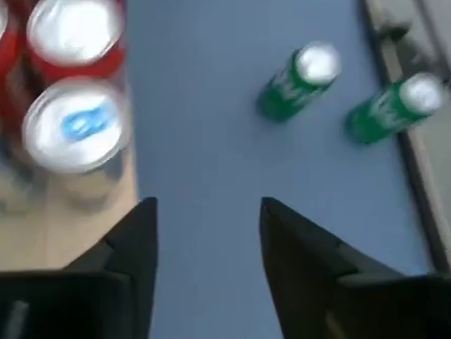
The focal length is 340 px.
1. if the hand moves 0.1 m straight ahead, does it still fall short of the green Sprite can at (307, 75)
Yes.
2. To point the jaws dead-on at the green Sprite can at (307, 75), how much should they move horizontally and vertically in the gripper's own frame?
The planar move that aligns the end effector with the green Sprite can at (307, 75) is 0.15 m right and 0.00 m up.
